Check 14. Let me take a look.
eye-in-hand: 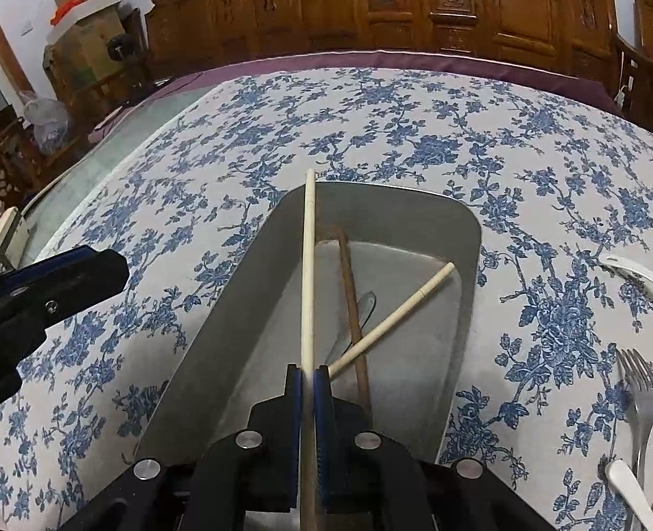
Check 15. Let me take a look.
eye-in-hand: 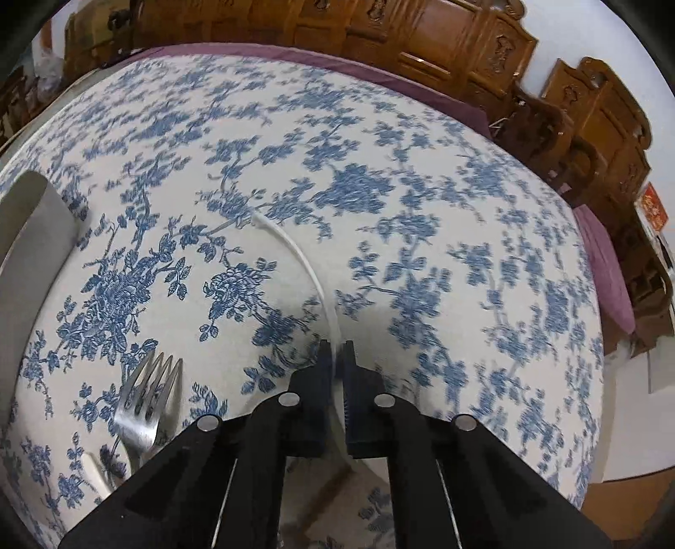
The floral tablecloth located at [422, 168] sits 231mm from the camera.
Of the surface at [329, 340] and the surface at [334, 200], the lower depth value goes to the surface at [329, 340].
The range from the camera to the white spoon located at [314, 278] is 154mm.
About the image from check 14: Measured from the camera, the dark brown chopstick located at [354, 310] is 202mm away.
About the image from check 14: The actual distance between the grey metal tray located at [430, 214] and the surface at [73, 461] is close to 313mm.
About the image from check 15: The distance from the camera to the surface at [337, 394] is 125mm.
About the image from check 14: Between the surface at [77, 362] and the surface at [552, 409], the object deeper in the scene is the surface at [77, 362].
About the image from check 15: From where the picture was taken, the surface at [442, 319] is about 159mm away.
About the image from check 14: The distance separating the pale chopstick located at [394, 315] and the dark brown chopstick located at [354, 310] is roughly 27mm.
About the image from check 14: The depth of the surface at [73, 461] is 158mm.
